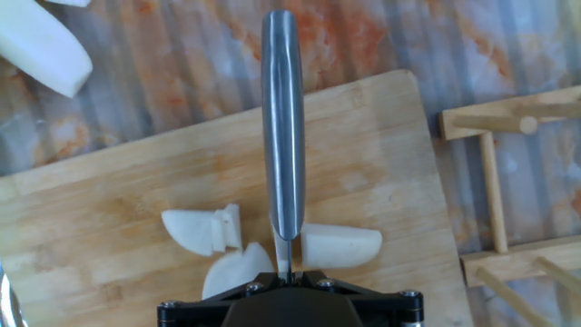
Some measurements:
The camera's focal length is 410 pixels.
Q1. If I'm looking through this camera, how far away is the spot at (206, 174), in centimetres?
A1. 30.3 cm

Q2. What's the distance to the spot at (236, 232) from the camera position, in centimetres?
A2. 28.5 cm

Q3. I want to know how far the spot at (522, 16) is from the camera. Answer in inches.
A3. 11.8 in

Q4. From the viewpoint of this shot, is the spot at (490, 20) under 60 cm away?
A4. yes

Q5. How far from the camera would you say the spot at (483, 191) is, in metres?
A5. 0.312 m

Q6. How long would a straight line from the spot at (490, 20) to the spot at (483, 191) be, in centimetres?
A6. 12.6 cm

